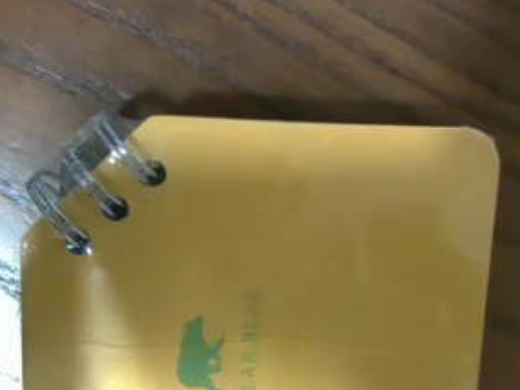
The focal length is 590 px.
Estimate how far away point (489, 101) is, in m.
0.115
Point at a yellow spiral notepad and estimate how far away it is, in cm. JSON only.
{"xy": [274, 285], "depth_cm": 10.2}
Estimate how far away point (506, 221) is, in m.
0.117
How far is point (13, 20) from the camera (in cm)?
10.9
